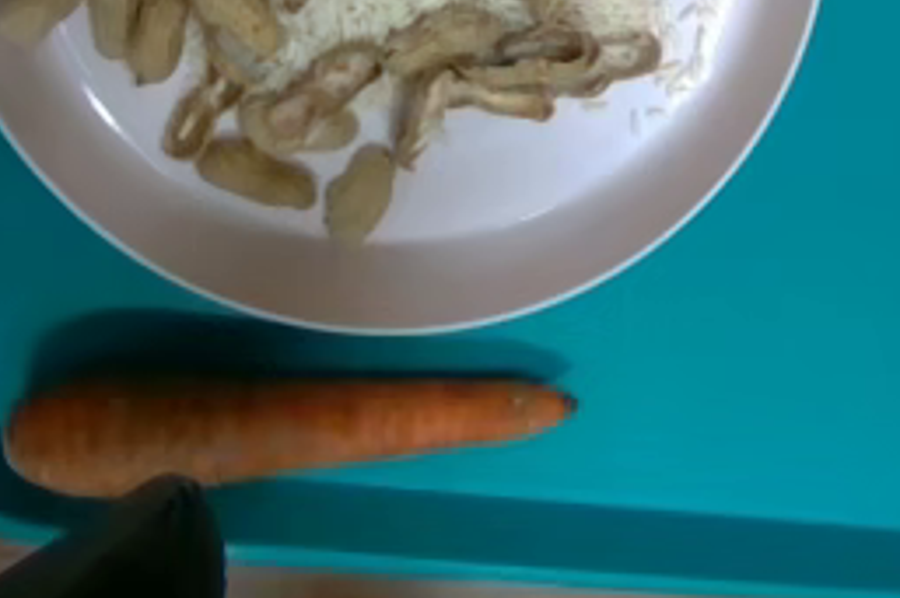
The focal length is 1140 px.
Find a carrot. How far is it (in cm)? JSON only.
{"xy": [103, 435], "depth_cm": 25.2}
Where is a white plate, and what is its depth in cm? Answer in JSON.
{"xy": [537, 204], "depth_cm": 27.5}
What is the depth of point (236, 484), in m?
0.281
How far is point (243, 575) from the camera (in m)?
0.295
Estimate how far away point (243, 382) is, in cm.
26.9
